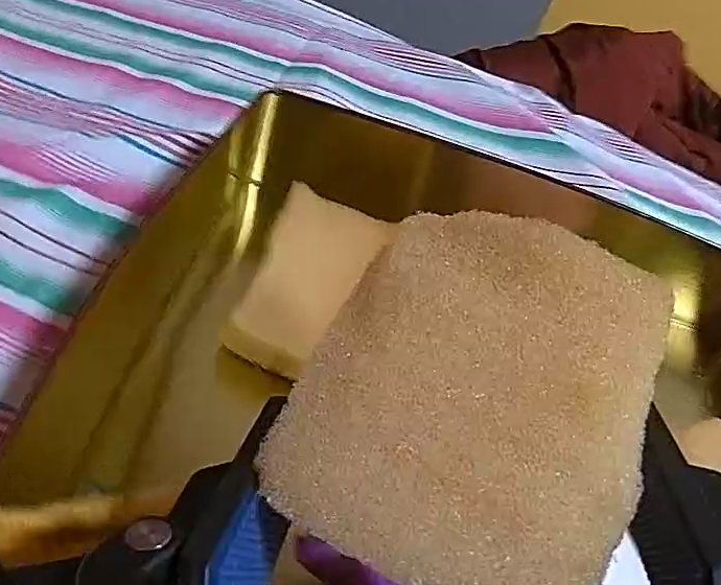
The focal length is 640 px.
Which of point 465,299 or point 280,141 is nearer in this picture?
point 465,299

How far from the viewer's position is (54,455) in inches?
6.02

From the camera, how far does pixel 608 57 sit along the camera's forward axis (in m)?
0.549

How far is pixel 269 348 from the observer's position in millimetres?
211

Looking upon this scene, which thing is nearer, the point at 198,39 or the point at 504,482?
the point at 504,482

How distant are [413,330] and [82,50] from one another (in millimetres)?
329

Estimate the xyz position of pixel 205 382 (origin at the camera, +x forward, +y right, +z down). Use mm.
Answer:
(215, -53, 31)

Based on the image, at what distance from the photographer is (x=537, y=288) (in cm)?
10.2

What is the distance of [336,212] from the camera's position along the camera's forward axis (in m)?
0.238

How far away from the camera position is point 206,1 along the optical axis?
0.421 m

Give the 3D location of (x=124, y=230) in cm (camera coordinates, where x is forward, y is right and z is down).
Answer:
(25.3, -9.8, -2.4)

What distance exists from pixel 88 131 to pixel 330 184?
0.125 metres

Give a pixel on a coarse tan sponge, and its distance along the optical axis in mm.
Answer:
(475, 427), 89 mm

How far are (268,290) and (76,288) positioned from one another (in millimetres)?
78

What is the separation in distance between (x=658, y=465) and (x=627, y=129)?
1.710ft

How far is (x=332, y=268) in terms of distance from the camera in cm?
22.2

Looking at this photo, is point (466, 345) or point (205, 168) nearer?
point (466, 345)

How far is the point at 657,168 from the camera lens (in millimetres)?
423
